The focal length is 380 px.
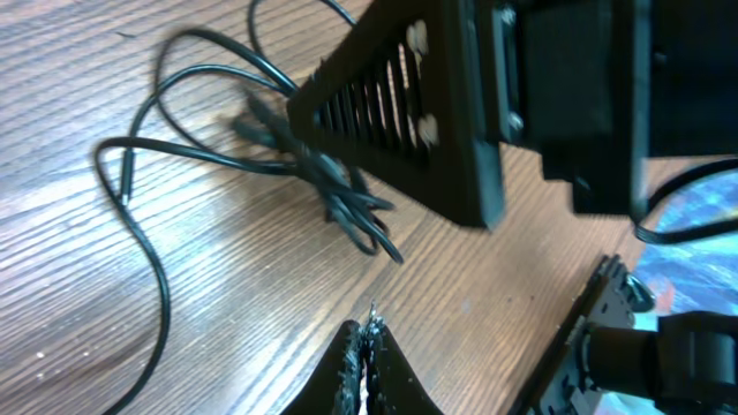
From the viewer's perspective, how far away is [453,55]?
78 millimetres

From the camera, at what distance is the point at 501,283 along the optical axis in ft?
1.270

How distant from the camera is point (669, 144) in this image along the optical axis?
9.2 centimetres

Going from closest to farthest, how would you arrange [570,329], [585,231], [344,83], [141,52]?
[344,83] → [141,52] → [570,329] → [585,231]

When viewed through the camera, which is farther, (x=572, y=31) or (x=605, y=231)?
(x=605, y=231)

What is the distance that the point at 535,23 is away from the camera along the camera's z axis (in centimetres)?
7.7

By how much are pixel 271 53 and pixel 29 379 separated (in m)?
0.257

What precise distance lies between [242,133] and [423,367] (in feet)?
0.793

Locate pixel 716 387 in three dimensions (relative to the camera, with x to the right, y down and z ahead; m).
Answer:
(0.250, 0.130, 0.269)

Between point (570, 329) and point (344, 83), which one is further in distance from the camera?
point (570, 329)

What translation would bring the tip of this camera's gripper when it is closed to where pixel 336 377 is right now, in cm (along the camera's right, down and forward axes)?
(-0.5, -0.4, -3.1)

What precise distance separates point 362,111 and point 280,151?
0.185 meters

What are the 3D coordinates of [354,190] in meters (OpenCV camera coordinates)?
(-0.012, -0.014, 0.296)

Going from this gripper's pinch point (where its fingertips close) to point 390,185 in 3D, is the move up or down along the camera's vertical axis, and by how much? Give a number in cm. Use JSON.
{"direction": "up", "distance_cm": 4.0}

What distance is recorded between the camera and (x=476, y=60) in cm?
7.6

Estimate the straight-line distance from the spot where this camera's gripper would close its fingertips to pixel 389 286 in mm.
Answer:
225

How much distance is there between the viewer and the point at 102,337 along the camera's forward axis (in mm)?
212

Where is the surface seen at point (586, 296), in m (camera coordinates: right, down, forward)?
(0.259, 0.107, 0.447)

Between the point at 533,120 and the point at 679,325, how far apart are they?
33.3 cm

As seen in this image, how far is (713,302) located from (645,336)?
739 millimetres

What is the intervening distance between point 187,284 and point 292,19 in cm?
22.8

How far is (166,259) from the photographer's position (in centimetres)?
23.6

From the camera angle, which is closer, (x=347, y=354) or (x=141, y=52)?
(x=347, y=354)

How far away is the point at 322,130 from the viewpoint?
0.452 ft

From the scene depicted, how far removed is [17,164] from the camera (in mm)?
207

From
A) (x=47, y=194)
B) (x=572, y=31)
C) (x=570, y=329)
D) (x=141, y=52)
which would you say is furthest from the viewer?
(x=570, y=329)

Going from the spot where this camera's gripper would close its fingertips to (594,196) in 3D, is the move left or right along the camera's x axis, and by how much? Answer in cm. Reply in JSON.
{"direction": "right", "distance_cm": 4.9}
